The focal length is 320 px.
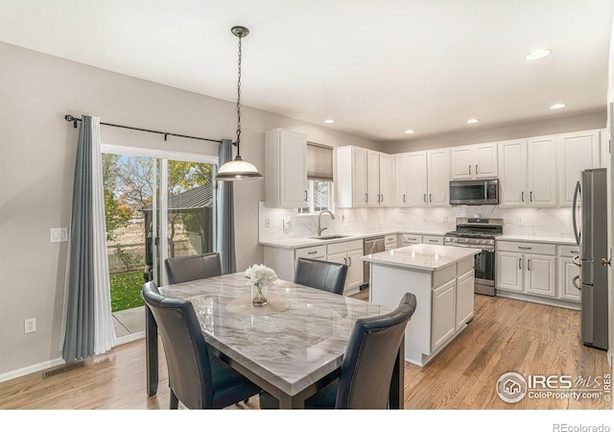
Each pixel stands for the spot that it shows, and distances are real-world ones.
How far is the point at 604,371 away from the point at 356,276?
2.84 m

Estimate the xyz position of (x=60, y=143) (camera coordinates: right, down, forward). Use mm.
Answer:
(-2089, -615, 2713)

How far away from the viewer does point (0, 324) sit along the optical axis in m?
2.46

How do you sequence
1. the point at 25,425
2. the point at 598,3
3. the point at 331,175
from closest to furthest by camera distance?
the point at 25,425 → the point at 598,3 → the point at 331,175

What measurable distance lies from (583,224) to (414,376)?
2.21 metres

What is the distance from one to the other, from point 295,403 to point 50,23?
9.39 ft

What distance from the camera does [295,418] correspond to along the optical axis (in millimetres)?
1196

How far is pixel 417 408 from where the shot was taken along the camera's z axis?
2146 mm

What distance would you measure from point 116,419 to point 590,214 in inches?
155

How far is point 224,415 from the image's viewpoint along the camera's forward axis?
1.29m

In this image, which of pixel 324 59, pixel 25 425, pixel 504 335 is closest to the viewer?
pixel 25 425

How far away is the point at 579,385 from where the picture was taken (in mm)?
2402

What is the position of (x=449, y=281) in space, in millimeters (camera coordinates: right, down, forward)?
(1341, 618, 3008)

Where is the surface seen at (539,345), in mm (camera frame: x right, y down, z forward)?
(2242, 1243, 3080)

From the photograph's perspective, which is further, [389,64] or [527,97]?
[527,97]

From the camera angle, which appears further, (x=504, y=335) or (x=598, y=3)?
(x=504, y=335)

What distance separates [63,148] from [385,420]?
312 cm

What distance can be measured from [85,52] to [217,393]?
9.21ft

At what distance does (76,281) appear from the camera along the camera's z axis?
8.77 ft

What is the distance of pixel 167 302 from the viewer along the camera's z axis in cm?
144

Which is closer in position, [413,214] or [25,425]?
[25,425]

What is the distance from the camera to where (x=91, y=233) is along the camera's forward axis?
276 cm

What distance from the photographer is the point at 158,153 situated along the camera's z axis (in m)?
3.33
